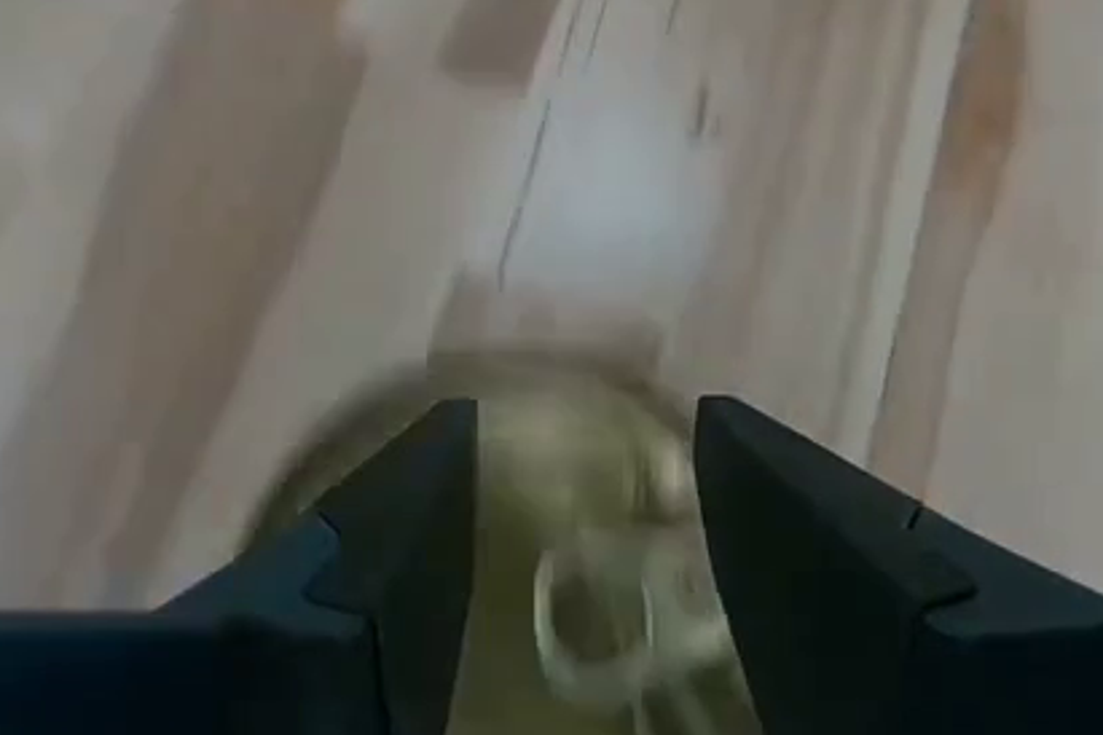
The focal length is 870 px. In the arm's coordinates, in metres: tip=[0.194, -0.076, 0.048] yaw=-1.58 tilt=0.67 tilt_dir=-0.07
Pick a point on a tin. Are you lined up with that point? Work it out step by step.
Tin: at (578, 564)
Going straight down, the gripper lands at: (558, 485)
Gap right in the picture: about 0.004 m
Gap up in the picture: about -0.015 m
Picture right, in the arm's axes = (cos(yaw), sin(yaw)) = (cos(-1.58), sin(-1.58)) = (-0.009, -1.000)
Picture up, in the arm's axes = (-sin(yaw), cos(yaw)) = (1.000, -0.009)
Move = gap right * picture right + gap up * picture up = 0.004 * (-0.009, -1.000) + (-0.015) * (1.000, -0.009) = (-0.015, -0.004) m
Goal = tip + move = (0.194, -0.076) + (-0.015, -0.004) = (0.179, -0.080) m
Length of the move = sqrt((-0.015)^2 + (-0.004)^2) = 0.016 m
Lined up (within 0.02 m)? 0.016 < 0.02, so yes
